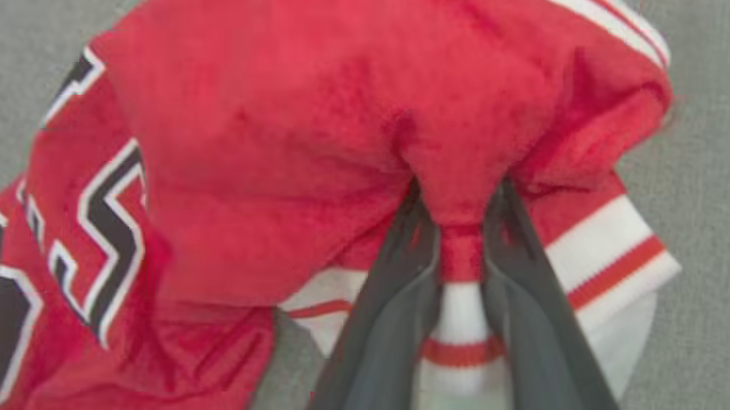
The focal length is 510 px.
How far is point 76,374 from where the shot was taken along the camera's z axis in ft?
0.480

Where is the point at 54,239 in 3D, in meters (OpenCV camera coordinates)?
(-0.079, 0.008, 0.141)

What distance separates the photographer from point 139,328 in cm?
14.3

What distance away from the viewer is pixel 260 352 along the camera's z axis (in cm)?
15.9

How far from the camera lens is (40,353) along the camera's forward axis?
0.497 ft

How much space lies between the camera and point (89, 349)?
0.487ft

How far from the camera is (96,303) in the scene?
5.43 inches

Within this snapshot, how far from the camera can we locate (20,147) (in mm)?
171

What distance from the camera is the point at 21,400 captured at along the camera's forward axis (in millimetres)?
153

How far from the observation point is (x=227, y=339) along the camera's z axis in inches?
6.02

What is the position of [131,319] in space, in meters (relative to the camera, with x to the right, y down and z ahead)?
(-0.059, 0.029, 0.140)

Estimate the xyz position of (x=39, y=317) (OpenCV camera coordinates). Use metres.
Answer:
(-0.087, 0.030, 0.150)
